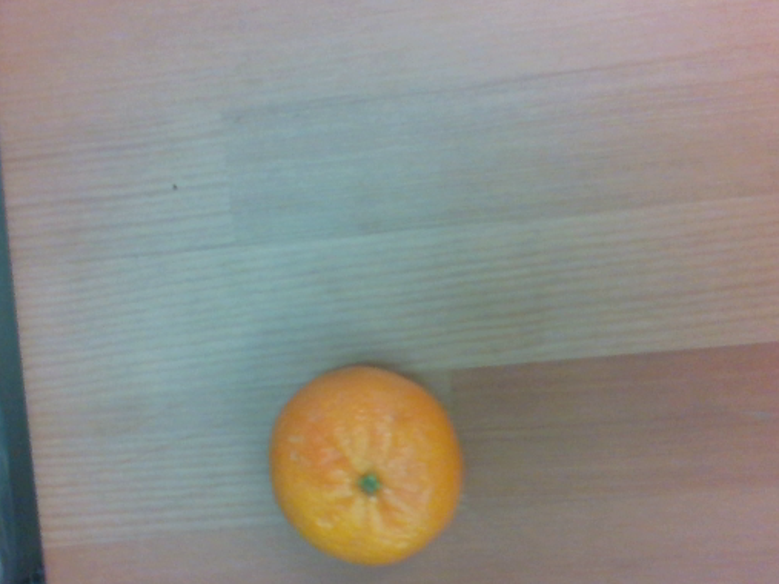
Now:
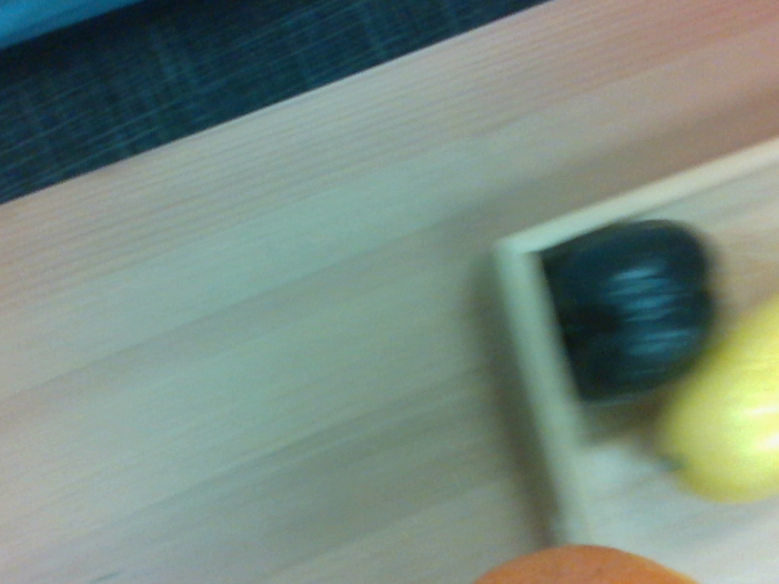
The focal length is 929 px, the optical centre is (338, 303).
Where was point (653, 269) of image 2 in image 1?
out of view
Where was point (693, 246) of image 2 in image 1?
out of view
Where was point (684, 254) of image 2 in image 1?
out of view
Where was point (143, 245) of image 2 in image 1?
out of view
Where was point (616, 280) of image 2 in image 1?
out of view
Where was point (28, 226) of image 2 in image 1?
out of view
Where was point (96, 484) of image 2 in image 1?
out of view
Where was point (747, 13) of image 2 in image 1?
out of view
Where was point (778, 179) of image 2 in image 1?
out of view
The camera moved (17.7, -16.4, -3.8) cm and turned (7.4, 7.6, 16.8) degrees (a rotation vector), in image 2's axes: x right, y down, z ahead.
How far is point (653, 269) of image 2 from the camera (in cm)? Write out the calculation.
Same point in image 1: out of view, so can't triangulate
Depth ≈ 30.5 cm
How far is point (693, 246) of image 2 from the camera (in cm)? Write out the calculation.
Same point in image 1: out of view, so can't triangulate
Depth ≈ 31.2 cm
